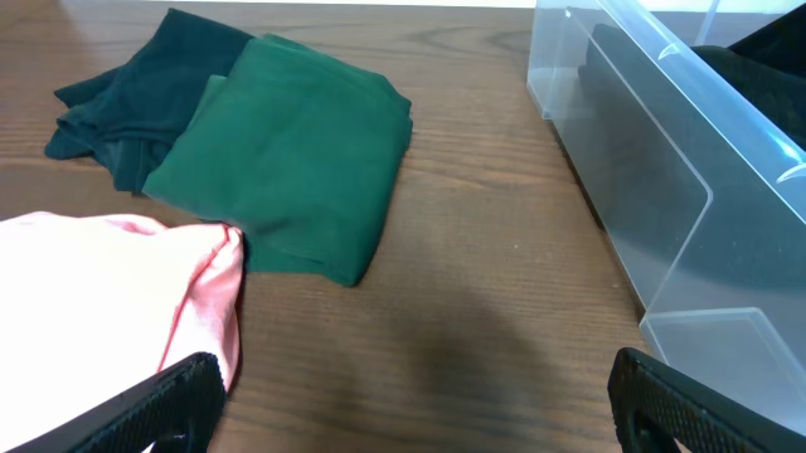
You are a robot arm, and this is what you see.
To tow the pink cloth seen at (119, 283) toward the nearer side edge of the picture, do you pull it left?
=> Yes.
If I pad the canvas so the pink cloth seen at (119, 283) ends up centred, which side needs no padding, left or right?
=> Right.
